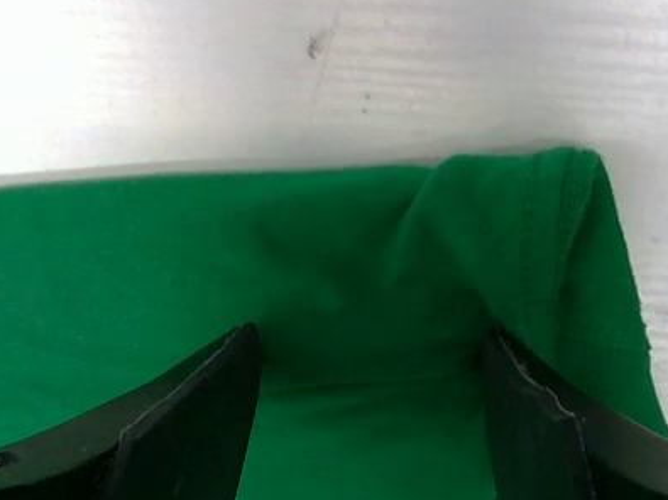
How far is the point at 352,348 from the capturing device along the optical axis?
0.508 feet

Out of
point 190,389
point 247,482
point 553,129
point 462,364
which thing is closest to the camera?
point 190,389

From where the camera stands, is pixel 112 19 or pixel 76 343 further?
pixel 76 343

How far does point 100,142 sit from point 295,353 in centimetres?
6.5

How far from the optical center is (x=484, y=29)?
0.419ft

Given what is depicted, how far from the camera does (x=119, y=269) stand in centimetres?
16.0

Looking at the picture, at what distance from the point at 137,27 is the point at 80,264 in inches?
2.22

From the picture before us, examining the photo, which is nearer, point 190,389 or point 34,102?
point 190,389

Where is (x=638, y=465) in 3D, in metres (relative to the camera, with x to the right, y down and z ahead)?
(0.036, 0.025, 0.073)

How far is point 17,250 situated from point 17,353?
0.03 metres

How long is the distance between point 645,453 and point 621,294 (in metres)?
0.06

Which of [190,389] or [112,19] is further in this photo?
[112,19]

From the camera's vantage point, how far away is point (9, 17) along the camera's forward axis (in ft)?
0.49

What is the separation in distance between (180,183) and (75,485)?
0.09 metres

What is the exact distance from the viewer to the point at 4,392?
17.9 centimetres

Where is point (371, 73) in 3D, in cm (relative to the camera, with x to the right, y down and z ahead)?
(0.8, -3.6, 13.5)

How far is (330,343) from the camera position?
15.6cm

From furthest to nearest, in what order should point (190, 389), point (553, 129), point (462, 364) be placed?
point (462, 364) → point (553, 129) → point (190, 389)

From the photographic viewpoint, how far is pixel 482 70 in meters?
0.13

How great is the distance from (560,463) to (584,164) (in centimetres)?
6.7

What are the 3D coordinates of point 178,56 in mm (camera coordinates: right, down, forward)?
(-32, -40, 144)

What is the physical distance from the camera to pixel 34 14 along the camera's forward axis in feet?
0.48

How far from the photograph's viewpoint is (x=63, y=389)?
174mm
